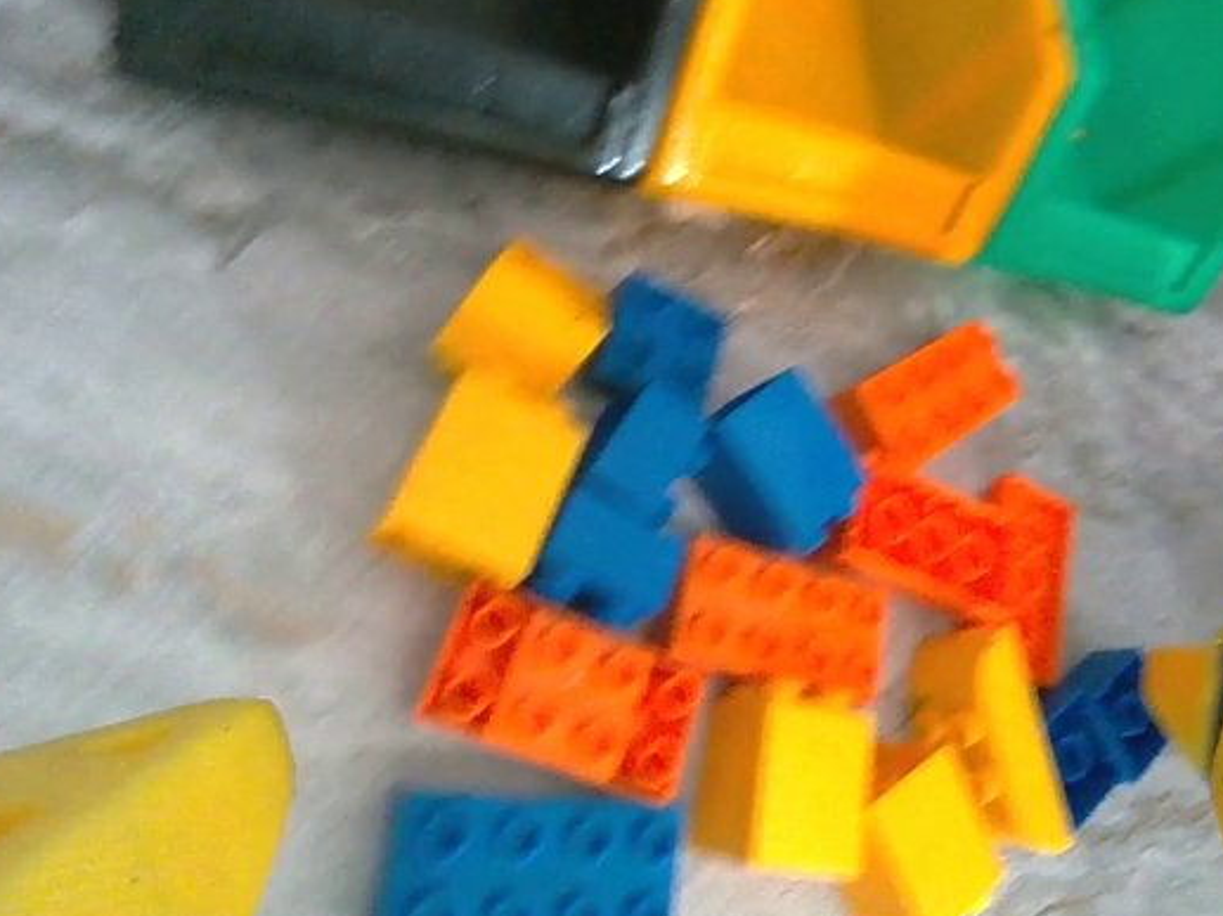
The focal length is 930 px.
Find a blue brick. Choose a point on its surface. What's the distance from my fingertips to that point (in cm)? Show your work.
Where the fingertips would meet: at (750, 753), depth ≈ 9.3 cm
Blue brick: at (493, 876), depth ≈ 19.2 cm
Forward = object depth - fingertip depth = 19.2 - 9.3 = 9.9 cm
Right of the fingertips ≈ -5.2 cm
Down from the fingertips ≈ 6.4 cm
Straight-line distance = sqrt(forward^2 + right^2 + down^2) = sqrt(9.9^2 + (-5.2)^2 + 6.4^2) = 12.9 cm
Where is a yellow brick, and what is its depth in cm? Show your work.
Position in the image: (786, 770)
Edges: (772, 870), (798, 689)
Span in the image = sqrt((798 - 772)^2 + (870 - 689)^2) = 183 px
Real span ≈ 4.1 cm
Depth = focal length * real span / span in the image = 930 * 4.1 / 183 = 20.8 cm
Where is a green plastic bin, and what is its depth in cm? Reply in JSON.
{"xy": [1160, 164], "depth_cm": 37.7}
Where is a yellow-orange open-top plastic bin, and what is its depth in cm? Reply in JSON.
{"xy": [876, 81], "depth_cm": 34.3}
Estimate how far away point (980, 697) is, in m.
0.260
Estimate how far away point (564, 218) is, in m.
0.267
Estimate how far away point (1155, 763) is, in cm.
32.9
